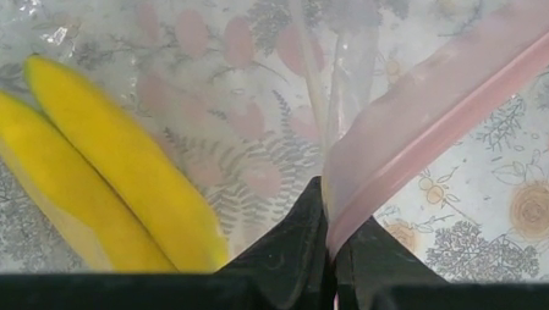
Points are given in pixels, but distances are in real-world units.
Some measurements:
Straight-line distance, the spot at (314, 275) to the spot at (125, 6)?
11.5 inches
How far does the camera sit from the spot at (314, 275)?
3.3 inches
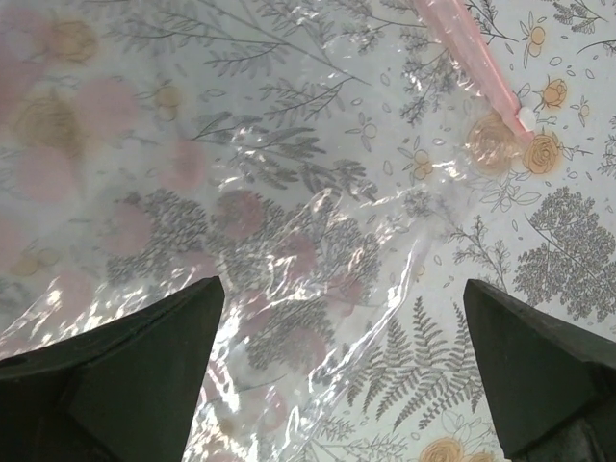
Straight-line distance, the spot at (338, 423) to the spot at (538, 199)?
8.1 inches
How far does the camera sit from the spot at (338, 423)?
10.9 inches
